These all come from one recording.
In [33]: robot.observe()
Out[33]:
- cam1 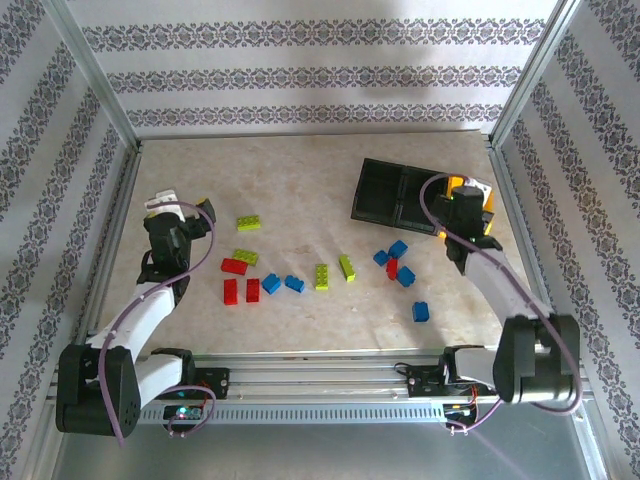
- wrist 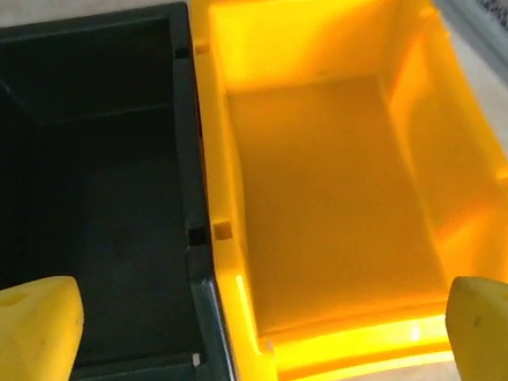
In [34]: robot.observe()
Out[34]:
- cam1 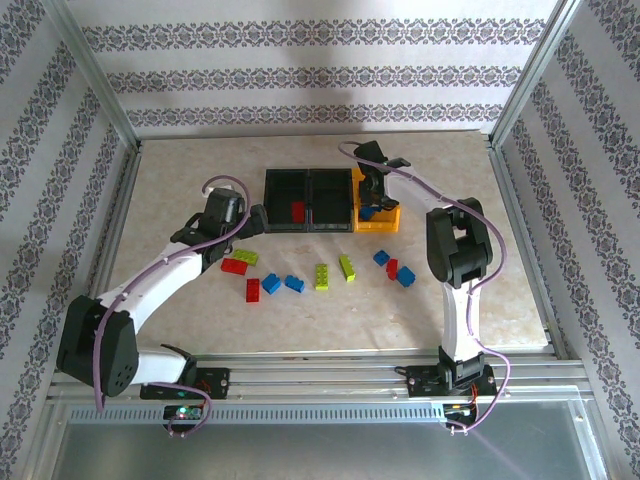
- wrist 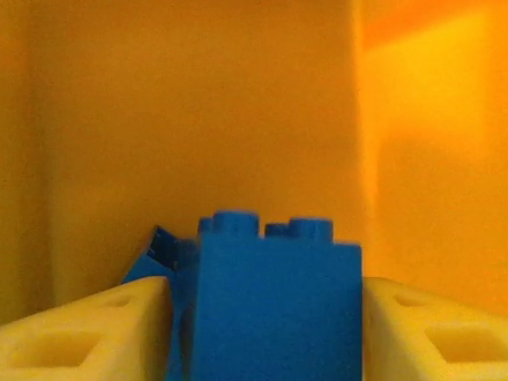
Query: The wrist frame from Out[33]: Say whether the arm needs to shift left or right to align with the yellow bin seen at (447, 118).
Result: To center on the yellow bin seen at (447, 118), the arm must translate right.
